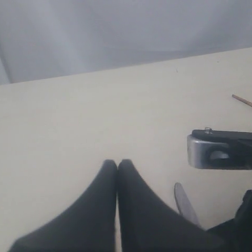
Is pixel <10, 176> set back farther from the camera than the grey wall at <110, 37>? (Y/N)
N.
pixel <210, 213> further from lens than pixel <109, 136>
(Y/N)
N.
I want to know how far pixel <92, 104> is from the camera.
Around 49.0 centimetres.
